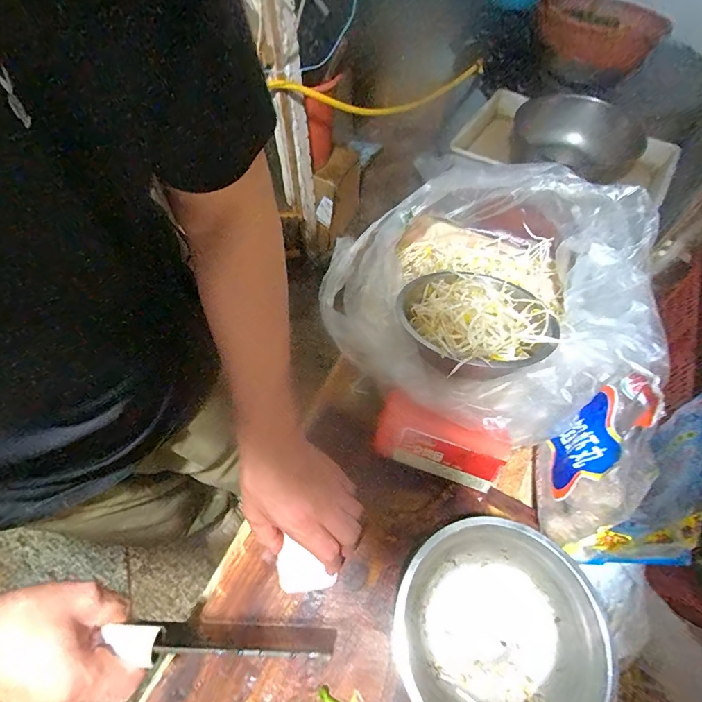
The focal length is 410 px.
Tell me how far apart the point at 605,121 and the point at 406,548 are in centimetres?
124.2

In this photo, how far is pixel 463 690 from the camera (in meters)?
0.379

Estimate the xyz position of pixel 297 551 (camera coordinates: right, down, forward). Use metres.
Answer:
(-0.058, 0.216, 0.439)

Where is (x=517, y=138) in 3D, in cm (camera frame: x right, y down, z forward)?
(47.7, -60.8, 116.5)

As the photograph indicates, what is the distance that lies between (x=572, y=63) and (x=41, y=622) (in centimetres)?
157.6

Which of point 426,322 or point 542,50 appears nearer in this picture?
point 426,322

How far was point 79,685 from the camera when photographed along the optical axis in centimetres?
27.6

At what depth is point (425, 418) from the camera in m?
0.441

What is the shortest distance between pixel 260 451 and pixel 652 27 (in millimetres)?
1364

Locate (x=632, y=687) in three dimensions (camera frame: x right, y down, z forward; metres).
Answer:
(0.283, 0.339, 0.410)

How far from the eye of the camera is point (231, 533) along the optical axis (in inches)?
42.77

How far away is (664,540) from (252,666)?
40.8 centimetres

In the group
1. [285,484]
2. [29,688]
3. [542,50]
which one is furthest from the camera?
[542,50]

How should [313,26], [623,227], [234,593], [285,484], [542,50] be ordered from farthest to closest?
[542,50] → [313,26] → [623,227] → [234,593] → [285,484]

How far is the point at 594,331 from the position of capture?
0.481 meters

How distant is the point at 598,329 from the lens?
0.482 meters

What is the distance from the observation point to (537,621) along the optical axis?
0.406 metres

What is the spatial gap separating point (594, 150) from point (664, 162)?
0.191 metres

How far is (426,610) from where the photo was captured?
41.0cm

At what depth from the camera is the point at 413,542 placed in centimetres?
46.0

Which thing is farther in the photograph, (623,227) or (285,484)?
(623,227)

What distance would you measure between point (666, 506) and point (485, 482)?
0.164 meters
